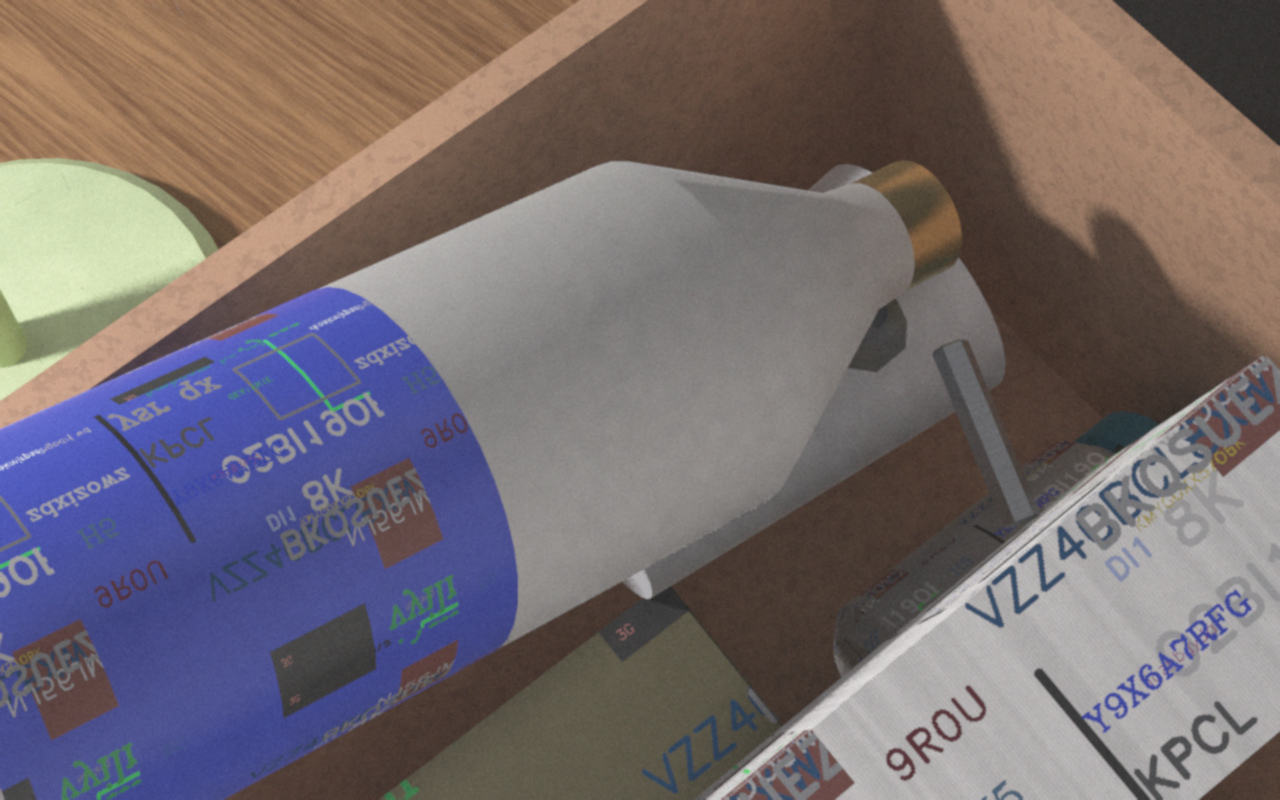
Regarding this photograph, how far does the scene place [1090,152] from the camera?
62.9cm

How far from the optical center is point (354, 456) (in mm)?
495

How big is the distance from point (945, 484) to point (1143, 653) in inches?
11.90

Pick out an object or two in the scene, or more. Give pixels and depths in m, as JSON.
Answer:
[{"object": "bottle", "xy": [420, 465], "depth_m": 0.500}]

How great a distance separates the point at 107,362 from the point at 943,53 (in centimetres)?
23.9

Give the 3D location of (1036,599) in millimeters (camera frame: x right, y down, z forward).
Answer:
(68, 34, 425)

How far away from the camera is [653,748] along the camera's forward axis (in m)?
0.644

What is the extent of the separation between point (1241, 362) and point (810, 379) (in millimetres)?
137

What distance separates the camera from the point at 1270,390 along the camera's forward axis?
0.429 meters

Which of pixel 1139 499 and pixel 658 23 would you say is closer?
pixel 1139 499

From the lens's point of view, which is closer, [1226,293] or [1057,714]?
[1057,714]

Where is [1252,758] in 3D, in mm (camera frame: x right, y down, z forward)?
(167, 98, 679)

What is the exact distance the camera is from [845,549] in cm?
71.9

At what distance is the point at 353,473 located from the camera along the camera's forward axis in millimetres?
494

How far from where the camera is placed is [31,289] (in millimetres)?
767

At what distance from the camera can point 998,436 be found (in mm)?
590

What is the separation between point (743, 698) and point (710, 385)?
14.0 cm

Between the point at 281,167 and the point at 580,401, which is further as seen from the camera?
the point at 281,167
